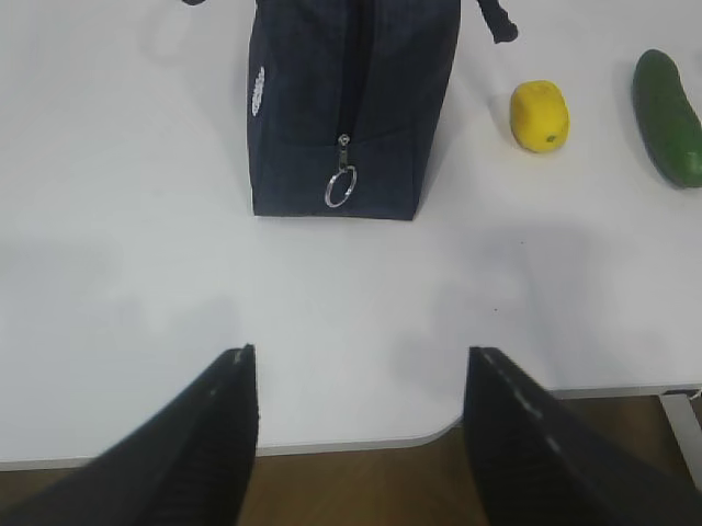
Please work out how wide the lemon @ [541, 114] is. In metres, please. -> Best guess: 0.049m.
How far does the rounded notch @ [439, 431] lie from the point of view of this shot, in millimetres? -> Looks like 343mm.
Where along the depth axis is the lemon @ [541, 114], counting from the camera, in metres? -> Around 0.464m.
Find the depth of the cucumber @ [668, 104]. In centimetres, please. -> About 48.4cm.
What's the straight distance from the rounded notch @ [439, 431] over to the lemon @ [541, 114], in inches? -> approx 11.0in
